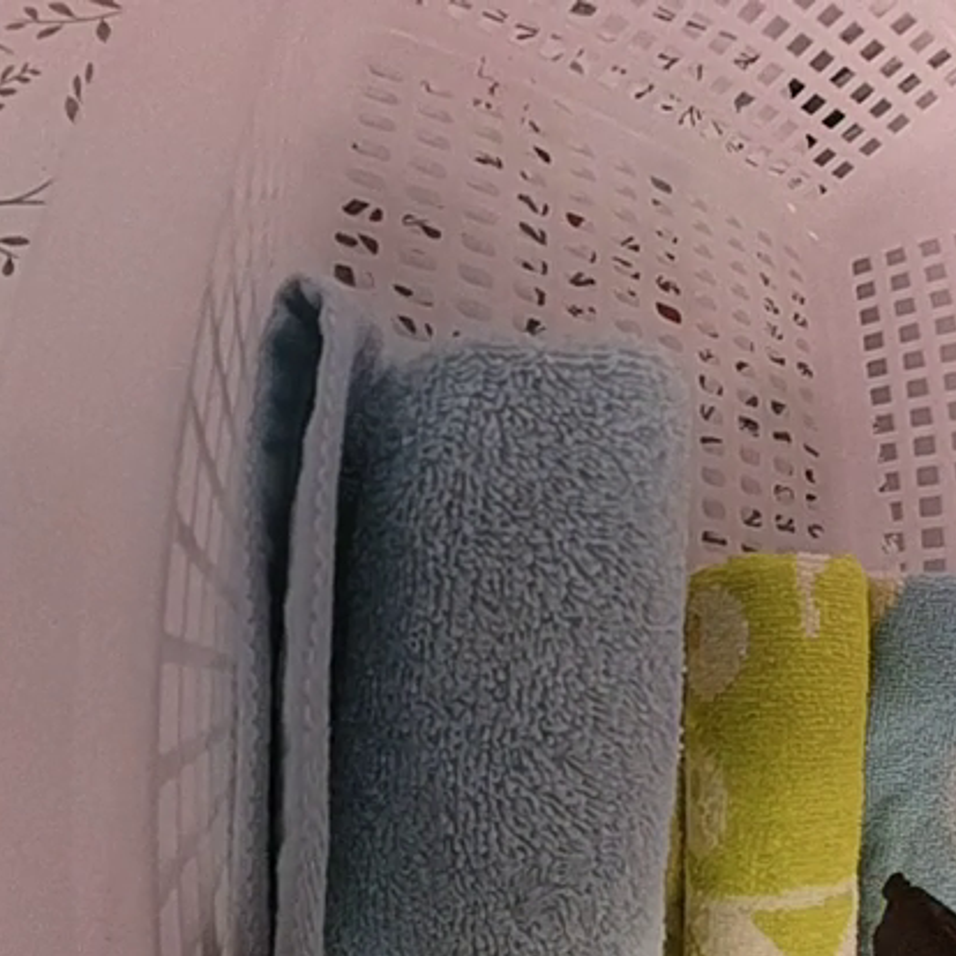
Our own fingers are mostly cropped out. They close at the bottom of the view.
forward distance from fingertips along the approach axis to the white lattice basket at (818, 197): 236 mm.
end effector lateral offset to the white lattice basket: Right by 109 mm.
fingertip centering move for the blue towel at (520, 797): Left by 3 mm, then up by 20 mm.
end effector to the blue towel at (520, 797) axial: 10 mm.
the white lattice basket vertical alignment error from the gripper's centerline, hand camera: Up by 95 mm.
